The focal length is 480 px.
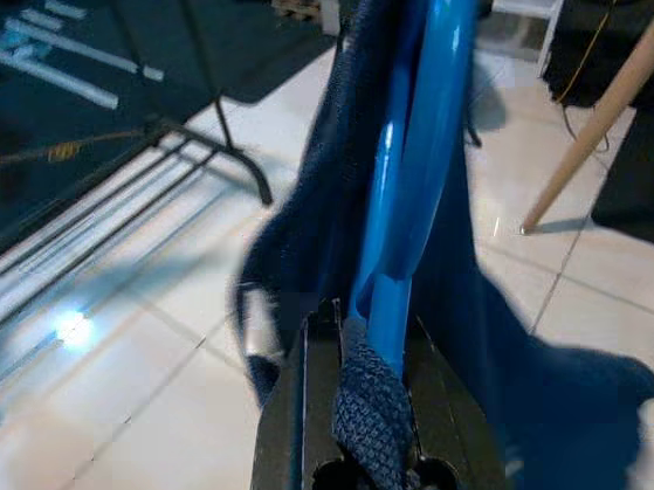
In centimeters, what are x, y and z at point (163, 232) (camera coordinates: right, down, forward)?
(-42.5, -3.3, 122.2)

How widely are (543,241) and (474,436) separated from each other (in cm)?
120.1

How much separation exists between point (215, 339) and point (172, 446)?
0.219 meters

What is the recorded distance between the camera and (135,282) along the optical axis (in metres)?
1.100

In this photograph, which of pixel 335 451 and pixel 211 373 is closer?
pixel 335 451

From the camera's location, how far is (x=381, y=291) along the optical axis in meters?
0.081

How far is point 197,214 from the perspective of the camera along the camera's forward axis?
1265 millimetres

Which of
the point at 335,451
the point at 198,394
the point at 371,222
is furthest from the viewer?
the point at 198,394

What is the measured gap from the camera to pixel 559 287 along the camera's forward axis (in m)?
1.054

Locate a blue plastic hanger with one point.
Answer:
(417, 151)

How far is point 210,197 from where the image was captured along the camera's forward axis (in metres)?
1.315

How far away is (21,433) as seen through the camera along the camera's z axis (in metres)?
0.861

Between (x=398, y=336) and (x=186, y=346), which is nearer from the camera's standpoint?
(x=398, y=336)

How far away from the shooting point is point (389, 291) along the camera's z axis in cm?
8.1

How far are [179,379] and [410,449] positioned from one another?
92.8cm

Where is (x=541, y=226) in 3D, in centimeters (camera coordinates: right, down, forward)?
(54.3, -4.7, 121.2)

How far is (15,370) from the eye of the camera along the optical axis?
95.2 centimetres

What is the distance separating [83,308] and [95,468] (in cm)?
37.7
